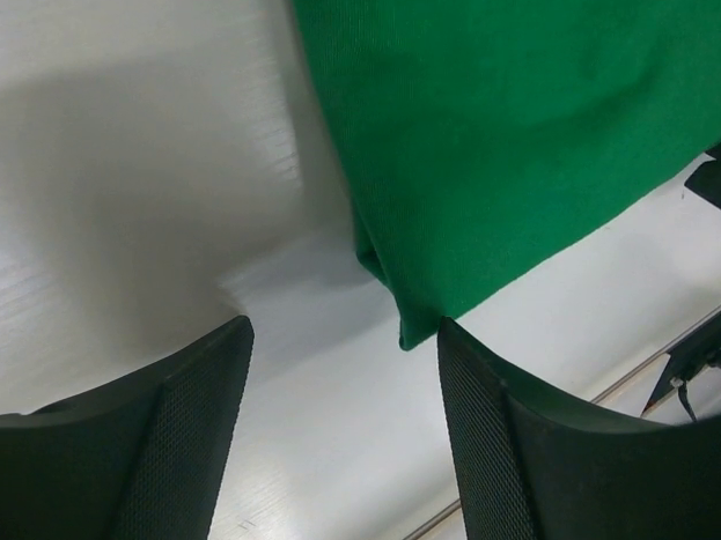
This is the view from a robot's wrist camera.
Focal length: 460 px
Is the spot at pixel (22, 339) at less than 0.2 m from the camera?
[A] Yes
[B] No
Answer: A
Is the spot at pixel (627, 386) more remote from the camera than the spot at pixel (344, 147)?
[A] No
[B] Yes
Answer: B
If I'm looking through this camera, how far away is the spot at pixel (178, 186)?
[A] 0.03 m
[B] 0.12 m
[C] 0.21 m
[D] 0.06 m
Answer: B
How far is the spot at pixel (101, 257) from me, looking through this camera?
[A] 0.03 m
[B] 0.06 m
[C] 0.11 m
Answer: C
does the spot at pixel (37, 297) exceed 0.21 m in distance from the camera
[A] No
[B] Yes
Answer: A
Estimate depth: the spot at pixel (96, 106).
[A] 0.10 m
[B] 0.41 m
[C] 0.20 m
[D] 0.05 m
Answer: A
